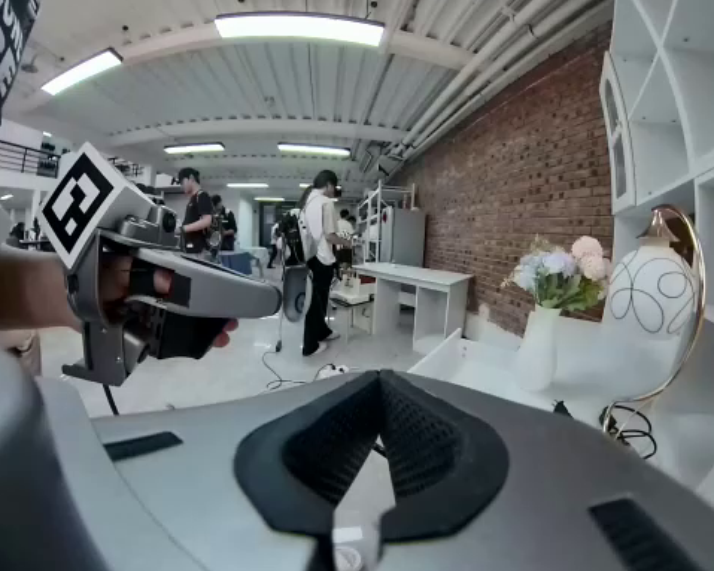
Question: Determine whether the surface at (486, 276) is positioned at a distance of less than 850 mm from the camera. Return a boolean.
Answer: false

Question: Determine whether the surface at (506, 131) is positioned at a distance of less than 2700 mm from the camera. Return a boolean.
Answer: true

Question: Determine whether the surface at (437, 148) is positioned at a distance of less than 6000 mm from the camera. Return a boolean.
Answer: true

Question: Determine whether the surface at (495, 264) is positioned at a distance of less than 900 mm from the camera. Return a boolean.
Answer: false

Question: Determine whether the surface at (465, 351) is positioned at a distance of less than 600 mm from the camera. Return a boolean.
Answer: false

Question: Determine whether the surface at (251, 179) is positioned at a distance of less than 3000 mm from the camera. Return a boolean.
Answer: false

